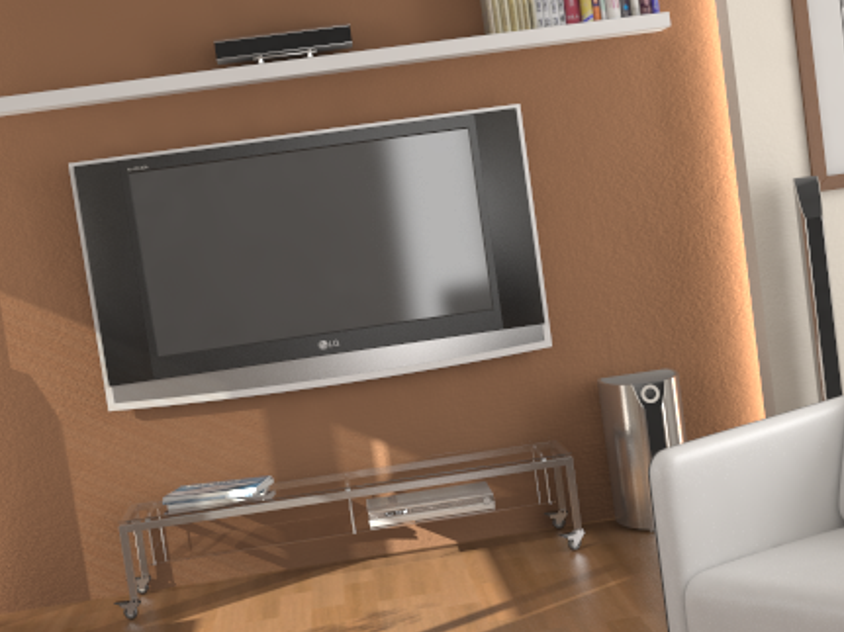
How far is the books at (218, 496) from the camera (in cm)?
603.6
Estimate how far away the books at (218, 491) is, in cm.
603.5
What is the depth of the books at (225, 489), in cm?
603.4
